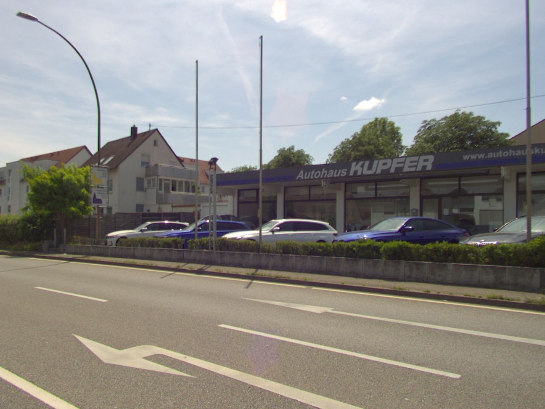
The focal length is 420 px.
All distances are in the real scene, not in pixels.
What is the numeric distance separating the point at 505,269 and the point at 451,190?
15.0 meters

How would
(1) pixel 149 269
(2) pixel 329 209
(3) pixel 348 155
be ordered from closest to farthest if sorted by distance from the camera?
(1) pixel 149 269 < (2) pixel 329 209 < (3) pixel 348 155

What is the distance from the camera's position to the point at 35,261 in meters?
16.8

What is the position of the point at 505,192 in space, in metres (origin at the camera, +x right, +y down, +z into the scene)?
(12.07, -0.59, 23.48)

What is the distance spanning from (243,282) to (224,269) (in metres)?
2.36

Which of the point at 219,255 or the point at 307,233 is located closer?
the point at 219,255

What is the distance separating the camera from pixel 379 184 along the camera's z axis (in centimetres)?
2349

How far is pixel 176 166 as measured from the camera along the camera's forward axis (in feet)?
157

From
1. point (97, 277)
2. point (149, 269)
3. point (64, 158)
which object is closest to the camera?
point (97, 277)

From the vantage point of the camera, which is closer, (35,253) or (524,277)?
(524,277)

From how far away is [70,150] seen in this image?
208ft

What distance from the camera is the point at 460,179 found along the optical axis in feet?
69.2

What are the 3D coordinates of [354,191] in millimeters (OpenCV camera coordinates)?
(4533, -693, 24256)

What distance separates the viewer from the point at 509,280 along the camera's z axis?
878 cm

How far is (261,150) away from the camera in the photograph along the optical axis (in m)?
13.4

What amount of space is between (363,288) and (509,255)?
9.61 feet

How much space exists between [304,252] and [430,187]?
12.7 meters

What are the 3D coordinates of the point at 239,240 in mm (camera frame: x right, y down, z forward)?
(-1197, 1213, 14684)

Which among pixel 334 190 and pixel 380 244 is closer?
pixel 380 244

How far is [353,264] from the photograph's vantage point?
10.7 metres

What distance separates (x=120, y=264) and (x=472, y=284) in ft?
35.1

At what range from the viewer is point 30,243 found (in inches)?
847

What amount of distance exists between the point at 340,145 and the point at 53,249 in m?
34.9
